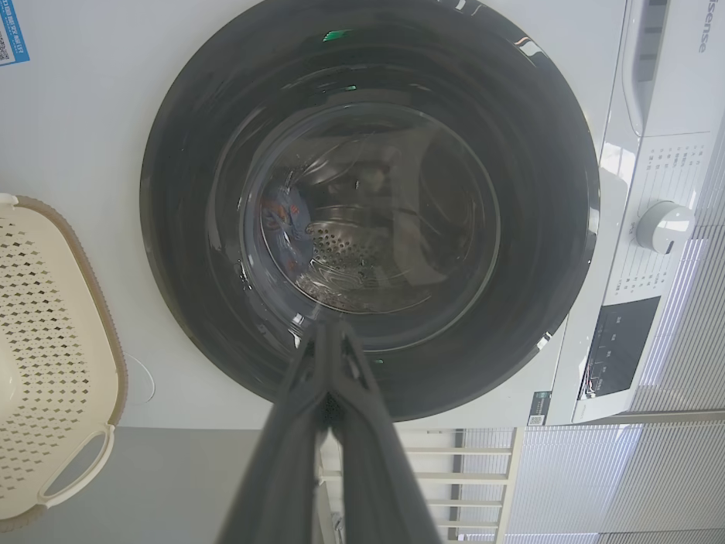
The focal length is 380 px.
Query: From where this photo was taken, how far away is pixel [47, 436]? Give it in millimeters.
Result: 409 mm
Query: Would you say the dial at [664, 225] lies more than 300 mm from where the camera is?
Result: yes
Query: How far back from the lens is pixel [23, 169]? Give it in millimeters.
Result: 409 mm
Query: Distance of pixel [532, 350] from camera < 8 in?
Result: no
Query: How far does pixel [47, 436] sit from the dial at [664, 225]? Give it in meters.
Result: 0.743 m
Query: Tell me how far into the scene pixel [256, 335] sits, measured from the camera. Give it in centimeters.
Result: 46.6 cm
